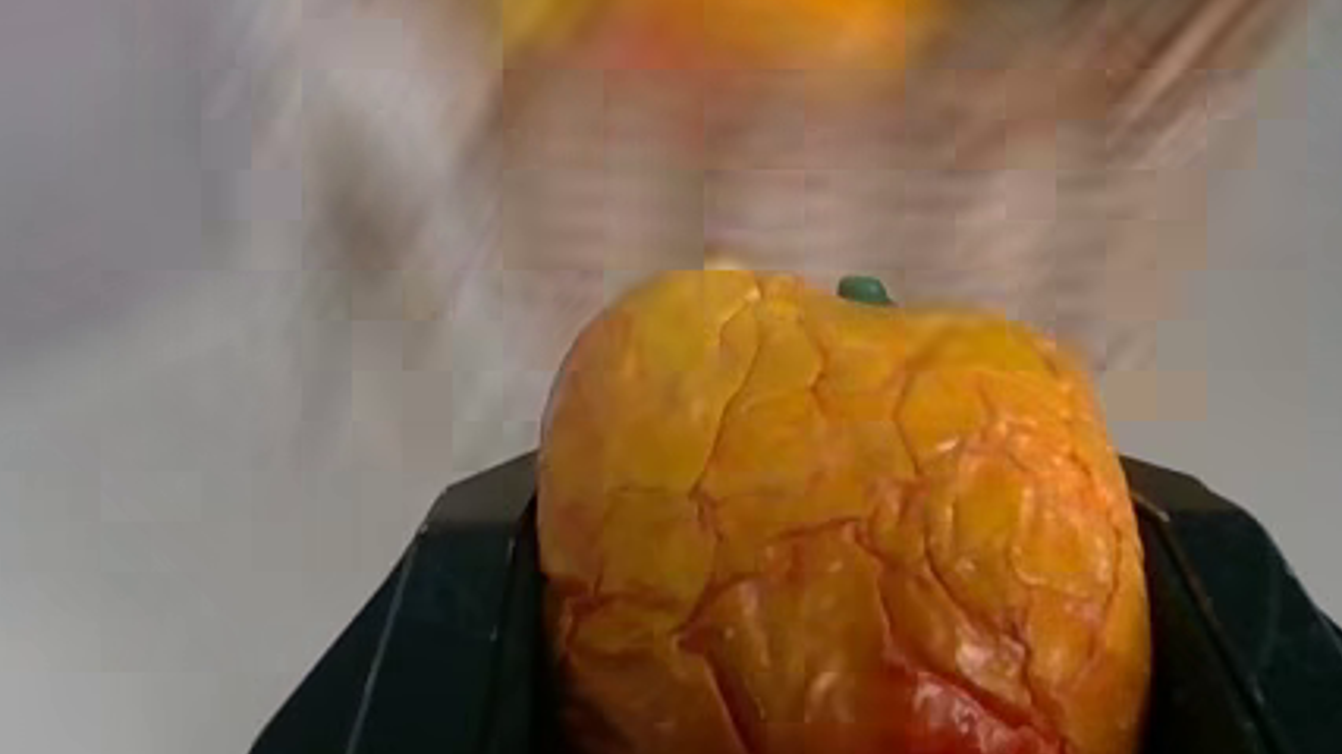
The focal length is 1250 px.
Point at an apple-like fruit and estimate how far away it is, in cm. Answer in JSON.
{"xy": [837, 686], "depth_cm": 6.7}
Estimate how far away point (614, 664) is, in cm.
7.1
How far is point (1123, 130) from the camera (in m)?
0.186
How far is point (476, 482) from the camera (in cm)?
8.5
